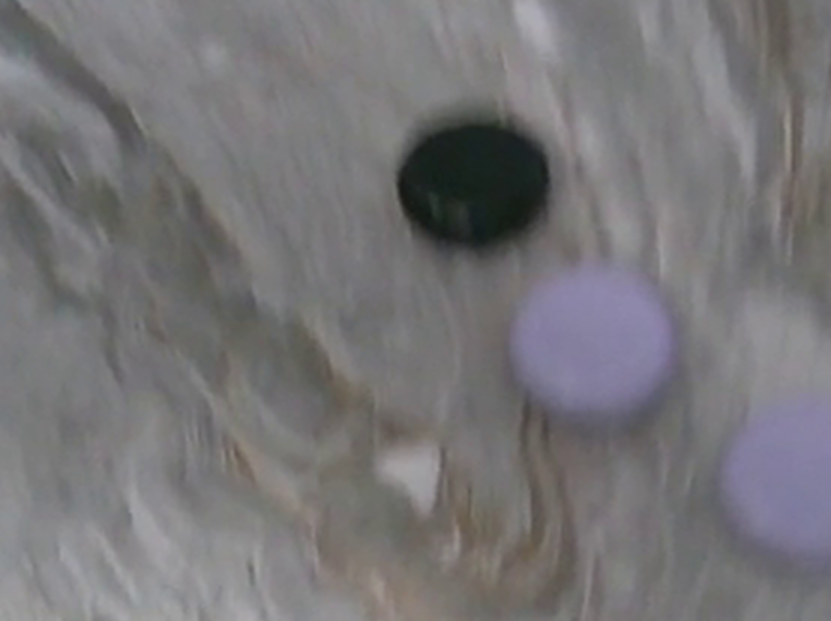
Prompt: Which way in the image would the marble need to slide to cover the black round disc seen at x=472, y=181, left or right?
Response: right

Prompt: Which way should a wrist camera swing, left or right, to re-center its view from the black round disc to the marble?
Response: left

